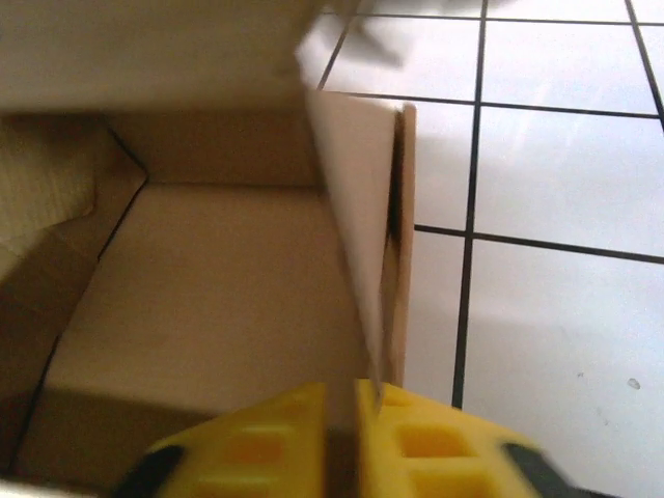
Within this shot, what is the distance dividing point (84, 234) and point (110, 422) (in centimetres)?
8.6

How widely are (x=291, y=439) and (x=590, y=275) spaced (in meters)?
0.164

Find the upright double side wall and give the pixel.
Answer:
(358, 208)

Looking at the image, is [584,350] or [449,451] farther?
[584,350]

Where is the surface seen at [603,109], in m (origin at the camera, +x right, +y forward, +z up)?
(0.157, 0.235, 0.083)

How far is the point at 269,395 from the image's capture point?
0.156m

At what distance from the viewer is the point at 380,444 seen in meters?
0.063

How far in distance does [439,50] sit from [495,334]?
0.209 m

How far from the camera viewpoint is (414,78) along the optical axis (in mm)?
266

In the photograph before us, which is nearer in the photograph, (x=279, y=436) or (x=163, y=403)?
(x=279, y=436)

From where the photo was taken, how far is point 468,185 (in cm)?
21.2

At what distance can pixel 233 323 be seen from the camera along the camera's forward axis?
0.175 metres

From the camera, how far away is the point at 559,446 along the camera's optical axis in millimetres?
141

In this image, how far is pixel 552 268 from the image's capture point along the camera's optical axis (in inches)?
7.11

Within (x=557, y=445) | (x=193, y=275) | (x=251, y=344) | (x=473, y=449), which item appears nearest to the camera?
(x=473, y=449)

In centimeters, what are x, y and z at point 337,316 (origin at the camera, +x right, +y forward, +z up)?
(0.2, 17.0, -2.6)

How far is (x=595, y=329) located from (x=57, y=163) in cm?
23.0

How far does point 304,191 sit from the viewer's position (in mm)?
209
